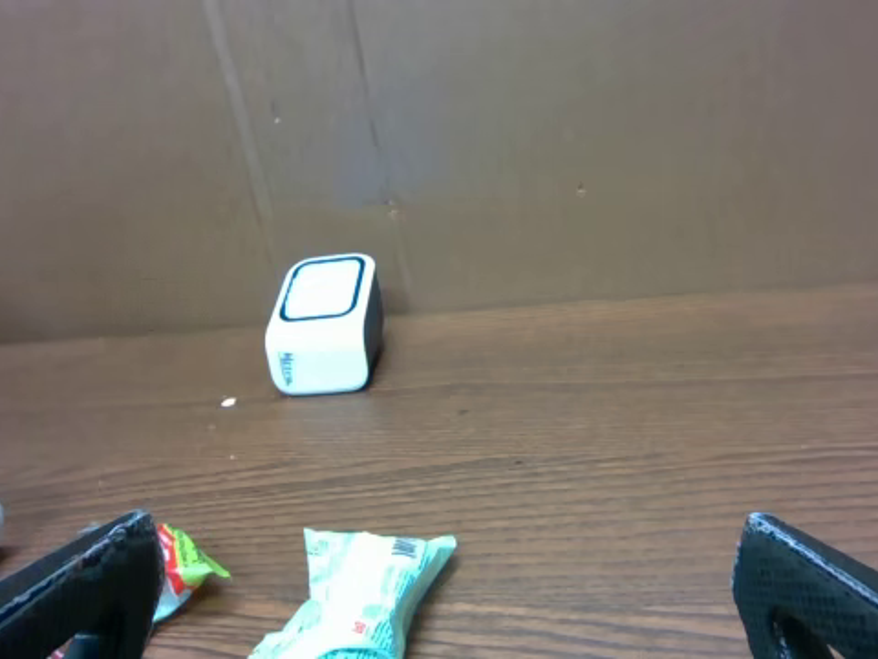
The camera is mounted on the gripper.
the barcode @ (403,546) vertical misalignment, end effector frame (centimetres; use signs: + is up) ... -15.5
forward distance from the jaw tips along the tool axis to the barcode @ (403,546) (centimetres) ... 15.5
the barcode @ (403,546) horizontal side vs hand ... left
